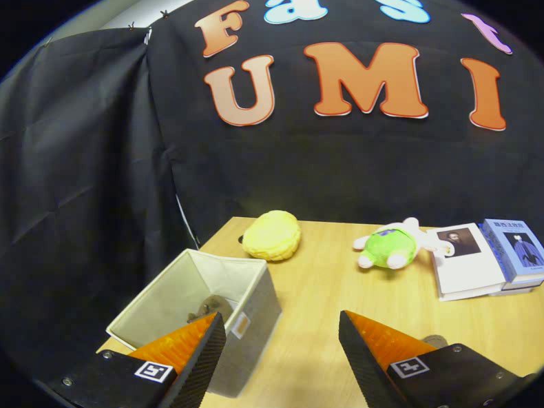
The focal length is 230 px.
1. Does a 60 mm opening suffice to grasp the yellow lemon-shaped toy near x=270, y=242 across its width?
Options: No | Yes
No
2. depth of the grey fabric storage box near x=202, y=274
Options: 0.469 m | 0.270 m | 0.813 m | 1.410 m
0.469 m
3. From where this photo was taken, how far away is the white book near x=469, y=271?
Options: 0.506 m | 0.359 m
0.359 m
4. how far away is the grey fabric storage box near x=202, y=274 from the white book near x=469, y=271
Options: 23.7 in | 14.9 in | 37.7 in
23.7 in
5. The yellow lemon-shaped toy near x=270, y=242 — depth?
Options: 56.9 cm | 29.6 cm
56.9 cm
